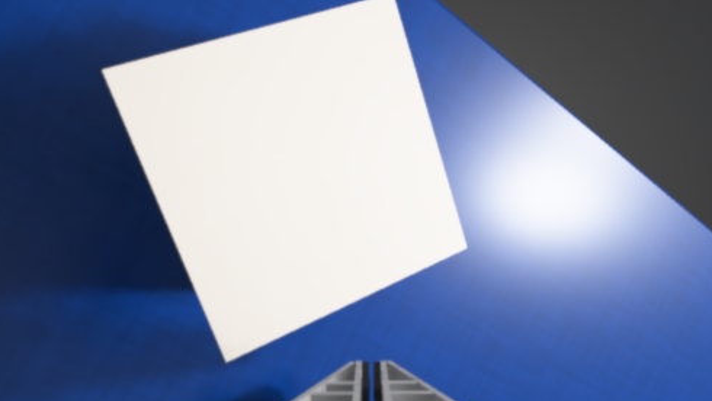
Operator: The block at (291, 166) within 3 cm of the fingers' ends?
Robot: No
